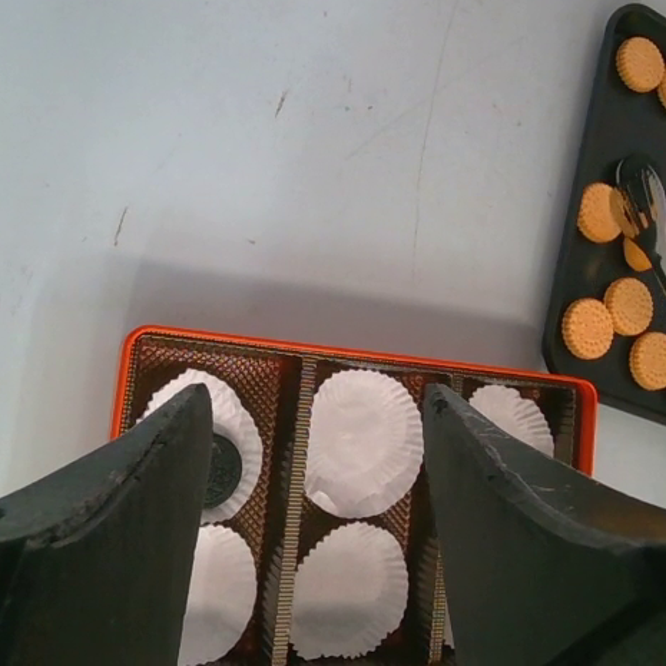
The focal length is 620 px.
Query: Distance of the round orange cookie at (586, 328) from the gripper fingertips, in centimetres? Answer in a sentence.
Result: The straight-line distance between the gripper tips and the round orange cookie at (586, 328) is 40.1 centimetres.
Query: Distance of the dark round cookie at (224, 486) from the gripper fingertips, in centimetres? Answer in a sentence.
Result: The straight-line distance between the gripper tips and the dark round cookie at (224, 486) is 25.0 centimetres.
